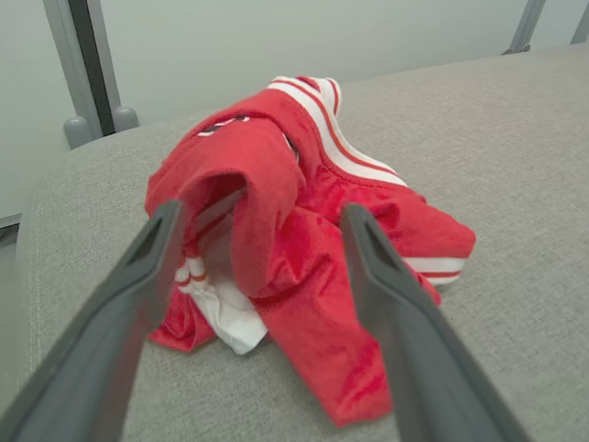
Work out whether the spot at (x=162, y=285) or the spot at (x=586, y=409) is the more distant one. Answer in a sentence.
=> I think the spot at (x=586, y=409).
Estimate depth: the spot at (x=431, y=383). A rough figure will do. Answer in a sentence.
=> That's 6 cm.
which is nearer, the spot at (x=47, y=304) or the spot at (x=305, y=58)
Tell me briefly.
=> the spot at (x=47, y=304)
